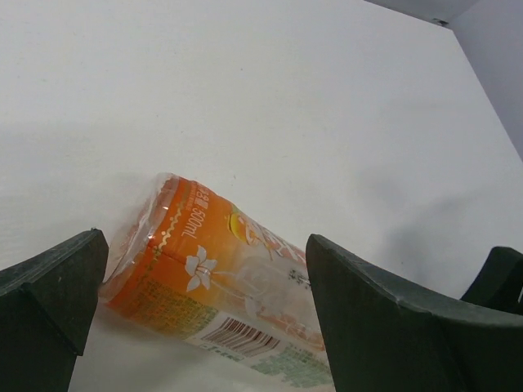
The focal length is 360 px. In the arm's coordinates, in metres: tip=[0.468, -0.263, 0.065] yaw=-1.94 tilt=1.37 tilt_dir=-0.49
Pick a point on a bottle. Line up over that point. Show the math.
Bottle: pixel (207, 282)
Going straight down, the gripper lands at: (202, 242)
Error right in the image ~ 0.005 m
Error up in the image ~ -0.016 m
Image right, in the arm's axes = (cos(yaw), sin(yaw)) = (cos(-1.94), sin(-1.94)) = (-0.361, -0.933)
Image up, in the arm's axes = (-sin(yaw), cos(yaw)) = (0.933, -0.361)
Move = error right * image right + error up * image up = 0.005 * (-0.361, -0.933) + (-0.016) * (0.933, -0.361) = (-0.017, 0.001) m
Goal = tip + move = (0.468, -0.263) + (-0.017, 0.001) = (0.451, -0.262) m
Length of the move = sqrt((-0.017)**2 + 0.001**2) = 0.017 m
Lined up before the move (within 0.02 m)? 0.017 < 0.02, so yes
